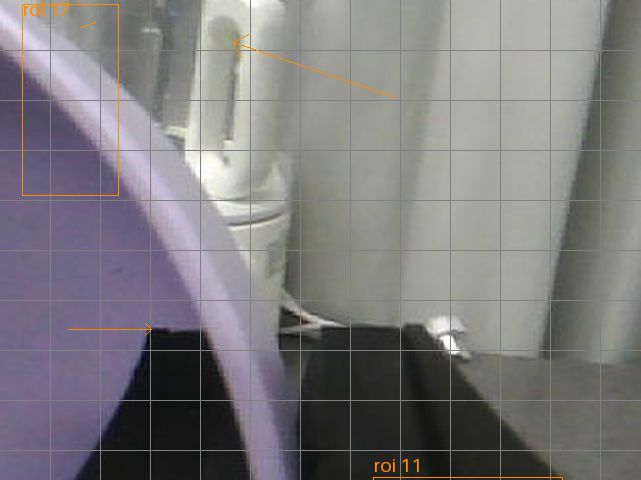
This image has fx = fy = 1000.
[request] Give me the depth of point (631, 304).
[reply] 93.2 cm
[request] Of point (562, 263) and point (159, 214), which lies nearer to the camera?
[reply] point (159, 214)
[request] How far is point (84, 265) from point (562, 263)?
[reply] 81.4 cm
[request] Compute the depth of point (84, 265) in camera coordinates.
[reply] 14.8 cm
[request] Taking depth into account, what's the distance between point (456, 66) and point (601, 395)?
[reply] 30.3 cm
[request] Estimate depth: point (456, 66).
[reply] 85.7 cm
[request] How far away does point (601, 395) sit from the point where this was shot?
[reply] 88.3 cm
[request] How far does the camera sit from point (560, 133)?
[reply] 85.7 cm
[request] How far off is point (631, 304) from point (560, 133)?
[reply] 18.2 cm
